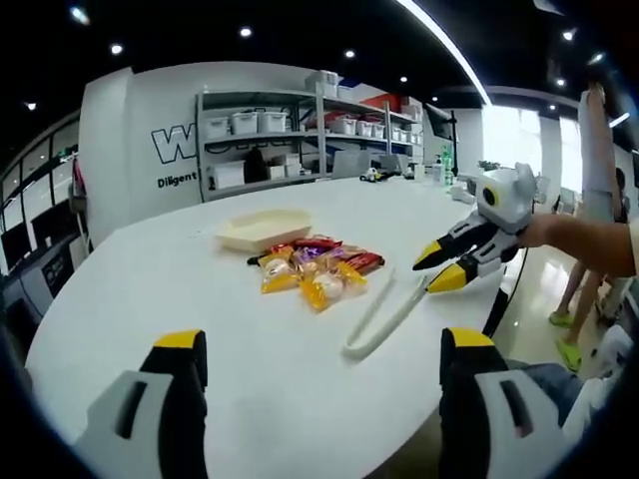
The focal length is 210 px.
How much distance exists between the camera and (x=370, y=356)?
15.7 cm

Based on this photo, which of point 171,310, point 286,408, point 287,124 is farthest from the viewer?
point 287,124

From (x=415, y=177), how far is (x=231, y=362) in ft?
4.646

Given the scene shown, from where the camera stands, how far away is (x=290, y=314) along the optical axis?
0.704 ft

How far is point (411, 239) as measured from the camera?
15.11 inches

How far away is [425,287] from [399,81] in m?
4.979

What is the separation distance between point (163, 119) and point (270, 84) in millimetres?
1575

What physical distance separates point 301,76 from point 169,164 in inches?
93.73

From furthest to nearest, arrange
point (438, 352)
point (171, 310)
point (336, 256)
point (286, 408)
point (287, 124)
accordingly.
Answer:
point (287, 124) → point (336, 256) → point (171, 310) → point (438, 352) → point (286, 408)

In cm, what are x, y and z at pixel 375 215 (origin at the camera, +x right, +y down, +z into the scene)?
(14.3, -6.7, 56.0)

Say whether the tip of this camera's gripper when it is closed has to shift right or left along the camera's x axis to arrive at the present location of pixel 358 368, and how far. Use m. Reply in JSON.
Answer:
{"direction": "right", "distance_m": 0.032}

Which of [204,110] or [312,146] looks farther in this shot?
[312,146]

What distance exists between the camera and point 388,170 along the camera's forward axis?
10.631 ft

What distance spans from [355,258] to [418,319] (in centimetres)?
13.0

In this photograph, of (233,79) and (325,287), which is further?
(233,79)

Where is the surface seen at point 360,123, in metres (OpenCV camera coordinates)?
(0.568, -1.757, 2.797)

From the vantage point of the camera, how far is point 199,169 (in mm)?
2173

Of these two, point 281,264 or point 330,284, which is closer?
point 330,284

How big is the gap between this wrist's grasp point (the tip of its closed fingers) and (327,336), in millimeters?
72

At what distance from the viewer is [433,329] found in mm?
174

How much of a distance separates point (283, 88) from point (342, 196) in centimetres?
275.0

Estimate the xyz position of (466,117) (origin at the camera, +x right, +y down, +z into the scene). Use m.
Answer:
(3.595, -3.070, 3.684)

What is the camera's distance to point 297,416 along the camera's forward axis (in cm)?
10.7

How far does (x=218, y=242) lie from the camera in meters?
0.427

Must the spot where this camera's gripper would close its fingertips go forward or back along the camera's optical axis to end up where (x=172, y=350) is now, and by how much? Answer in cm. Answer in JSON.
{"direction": "back", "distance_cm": 5.5}

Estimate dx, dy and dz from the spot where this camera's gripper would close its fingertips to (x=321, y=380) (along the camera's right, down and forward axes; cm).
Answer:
(0.2, 5.9, 1.3)

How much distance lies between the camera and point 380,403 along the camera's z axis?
4.44 inches
